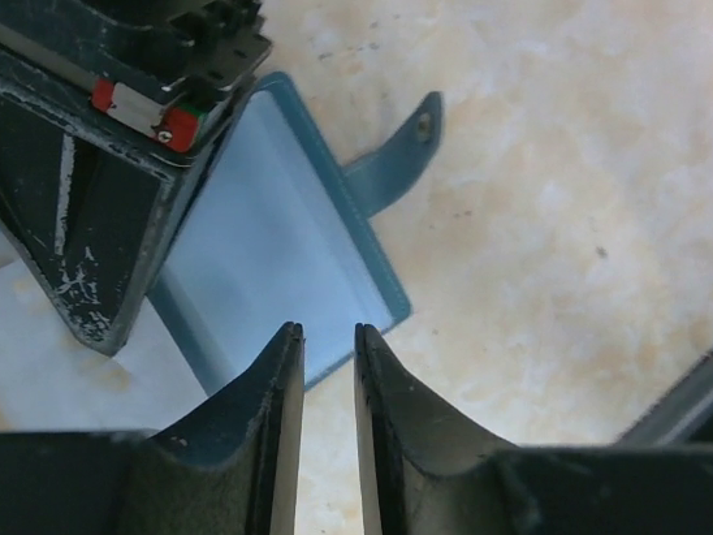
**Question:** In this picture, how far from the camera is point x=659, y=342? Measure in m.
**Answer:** I'd say 0.285 m.

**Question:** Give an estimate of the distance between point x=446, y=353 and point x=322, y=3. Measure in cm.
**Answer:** Roughly 14.5 cm.

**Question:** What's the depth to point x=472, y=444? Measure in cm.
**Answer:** Somewhere near 7.5 cm.

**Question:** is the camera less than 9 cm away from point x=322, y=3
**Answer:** no

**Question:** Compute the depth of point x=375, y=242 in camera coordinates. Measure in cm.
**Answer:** Its depth is about 21.9 cm.

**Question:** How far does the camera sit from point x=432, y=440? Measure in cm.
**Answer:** Close to 7.7 cm.

